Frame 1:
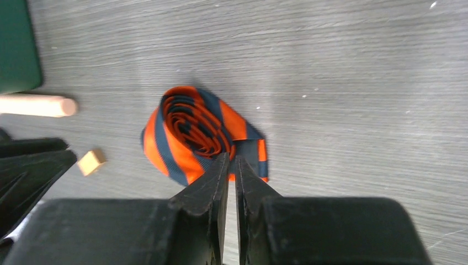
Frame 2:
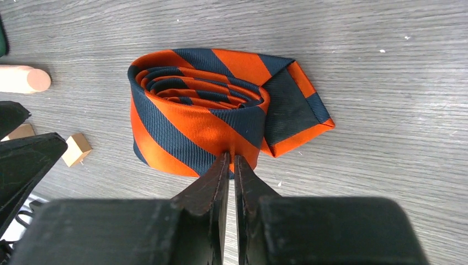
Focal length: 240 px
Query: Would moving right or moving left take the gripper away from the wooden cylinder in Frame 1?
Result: right
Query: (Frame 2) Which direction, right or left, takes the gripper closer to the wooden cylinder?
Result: left
